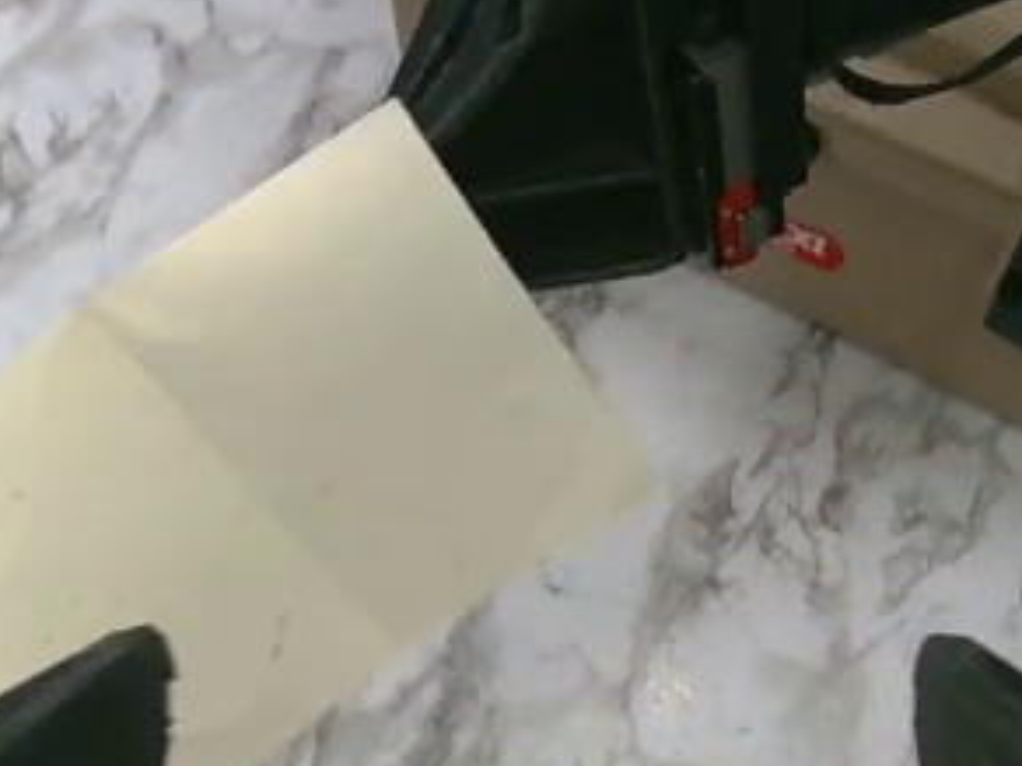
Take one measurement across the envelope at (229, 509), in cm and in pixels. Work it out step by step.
Actual span ~ 9.9 cm
Edges: (87, 305), (353, 686)
Span in pixels = sqrt((353 - 87)**2 + (686 - 305)**2) = 465 px
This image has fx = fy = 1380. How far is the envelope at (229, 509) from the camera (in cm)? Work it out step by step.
Distance = focal length * actual span / span in pixels = 1380 * 9.9 / 465 = 29.4 cm
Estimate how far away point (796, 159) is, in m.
0.27
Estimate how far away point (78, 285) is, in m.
0.68
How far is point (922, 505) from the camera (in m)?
0.65
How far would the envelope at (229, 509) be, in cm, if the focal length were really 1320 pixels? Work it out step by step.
Distance = focal length * actual span / span in pixels = 1320 * 9.9 / 465 = 28.1 cm
